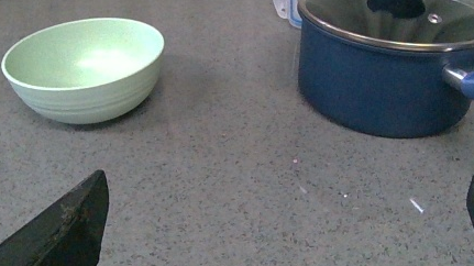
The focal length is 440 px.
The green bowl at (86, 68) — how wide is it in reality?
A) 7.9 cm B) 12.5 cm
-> B)
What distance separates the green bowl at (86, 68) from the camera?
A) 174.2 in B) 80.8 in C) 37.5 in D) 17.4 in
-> D)
